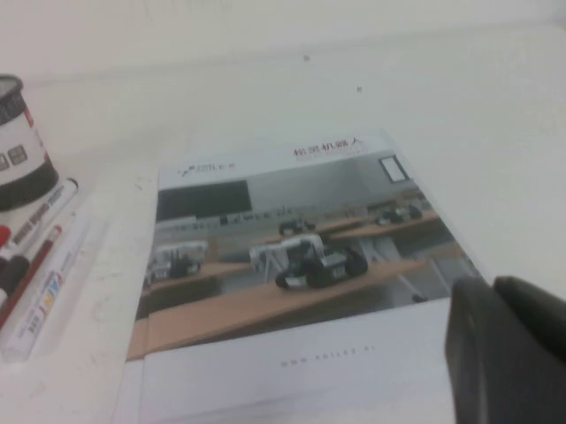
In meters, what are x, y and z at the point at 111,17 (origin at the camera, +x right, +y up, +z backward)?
(-0.224, 0.276, -0.737)

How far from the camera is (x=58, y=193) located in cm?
48.7

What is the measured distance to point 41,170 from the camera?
51.0cm

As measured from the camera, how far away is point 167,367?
31.8 centimetres

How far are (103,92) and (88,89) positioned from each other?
29 mm

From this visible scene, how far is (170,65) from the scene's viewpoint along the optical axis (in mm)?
780

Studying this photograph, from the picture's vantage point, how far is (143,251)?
41.7 centimetres

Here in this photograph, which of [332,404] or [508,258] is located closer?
[332,404]

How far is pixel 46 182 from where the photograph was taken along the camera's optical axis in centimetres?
51.8

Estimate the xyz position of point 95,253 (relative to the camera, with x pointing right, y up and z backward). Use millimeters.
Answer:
(-142, -28, -422)

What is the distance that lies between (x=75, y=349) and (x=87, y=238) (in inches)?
4.95

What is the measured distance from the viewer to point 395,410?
0.274 meters

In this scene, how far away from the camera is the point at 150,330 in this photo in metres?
0.345

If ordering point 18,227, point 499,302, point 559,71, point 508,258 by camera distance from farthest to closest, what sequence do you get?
point 559,71 → point 18,227 → point 508,258 → point 499,302

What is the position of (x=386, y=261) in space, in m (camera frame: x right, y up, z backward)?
(0.077, -0.030, -0.368)

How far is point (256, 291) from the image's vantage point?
0.361m

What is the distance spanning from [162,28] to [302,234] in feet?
1.553

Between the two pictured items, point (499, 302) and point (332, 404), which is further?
point (332, 404)

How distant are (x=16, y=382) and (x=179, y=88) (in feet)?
1.542

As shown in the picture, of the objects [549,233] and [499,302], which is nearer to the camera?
[499,302]

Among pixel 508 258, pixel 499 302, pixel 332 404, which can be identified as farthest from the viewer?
pixel 508 258

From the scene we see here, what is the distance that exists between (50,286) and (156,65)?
1.573ft

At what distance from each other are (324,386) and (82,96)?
583 millimetres
